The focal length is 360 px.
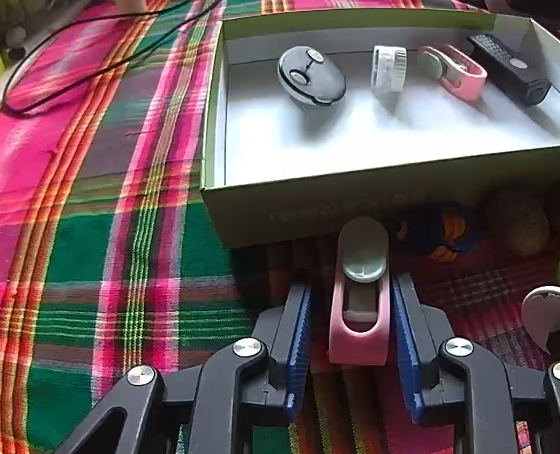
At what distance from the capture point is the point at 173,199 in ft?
0.53

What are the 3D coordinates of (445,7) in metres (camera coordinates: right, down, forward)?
(0.156, -0.219, 0.275)

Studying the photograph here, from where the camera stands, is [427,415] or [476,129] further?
[476,129]

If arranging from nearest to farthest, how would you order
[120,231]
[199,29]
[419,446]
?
1. [419,446]
2. [120,231]
3. [199,29]

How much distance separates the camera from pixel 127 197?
0.17 m

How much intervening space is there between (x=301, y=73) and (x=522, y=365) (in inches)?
6.77

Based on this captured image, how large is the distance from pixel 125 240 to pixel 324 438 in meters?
0.12

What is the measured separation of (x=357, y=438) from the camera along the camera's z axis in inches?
3.91

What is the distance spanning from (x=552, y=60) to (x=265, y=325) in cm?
26.5

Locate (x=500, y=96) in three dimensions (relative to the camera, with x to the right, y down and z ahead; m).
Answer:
(0.140, -0.083, 0.185)

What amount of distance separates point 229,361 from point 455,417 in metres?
0.05

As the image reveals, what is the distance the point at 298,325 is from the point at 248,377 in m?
0.02

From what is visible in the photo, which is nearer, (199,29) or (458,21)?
(458,21)

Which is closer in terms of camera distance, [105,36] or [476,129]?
[476,129]

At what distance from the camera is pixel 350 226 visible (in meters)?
0.12

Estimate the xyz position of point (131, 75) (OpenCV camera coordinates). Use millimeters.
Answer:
(-118, -109, 236)

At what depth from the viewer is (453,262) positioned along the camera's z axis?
0.13m

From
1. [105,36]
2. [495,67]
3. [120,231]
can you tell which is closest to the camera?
[120,231]

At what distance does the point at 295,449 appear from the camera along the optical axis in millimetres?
100

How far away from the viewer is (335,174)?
11.2cm

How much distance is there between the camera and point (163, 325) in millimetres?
129

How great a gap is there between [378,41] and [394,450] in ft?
0.77

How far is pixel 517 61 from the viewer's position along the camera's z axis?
6.82 inches
